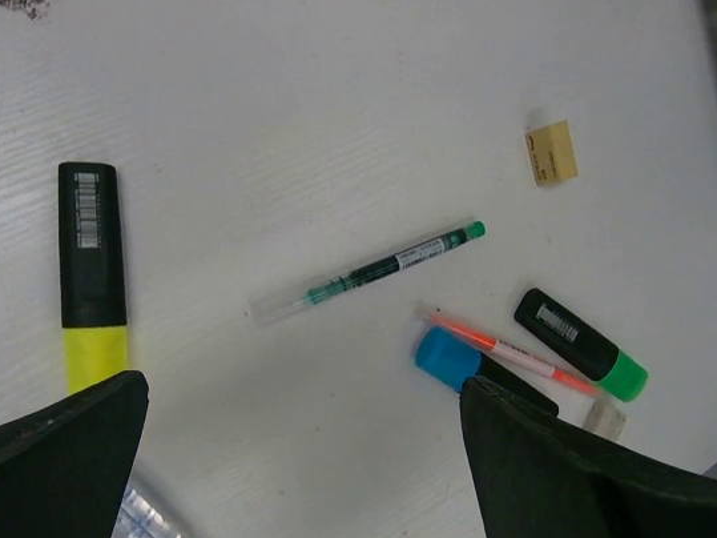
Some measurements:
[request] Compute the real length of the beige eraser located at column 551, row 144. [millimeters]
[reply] Estimated 32 mm.
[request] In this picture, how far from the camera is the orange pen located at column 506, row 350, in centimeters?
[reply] 30.8 cm, roughly.
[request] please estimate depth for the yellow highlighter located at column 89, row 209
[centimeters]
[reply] Approximately 22.6 cm.
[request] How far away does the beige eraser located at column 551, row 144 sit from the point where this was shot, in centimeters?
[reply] The beige eraser located at column 551, row 144 sits about 29.0 cm away.
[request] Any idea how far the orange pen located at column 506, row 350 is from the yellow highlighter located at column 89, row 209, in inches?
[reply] 9.3 in or so.
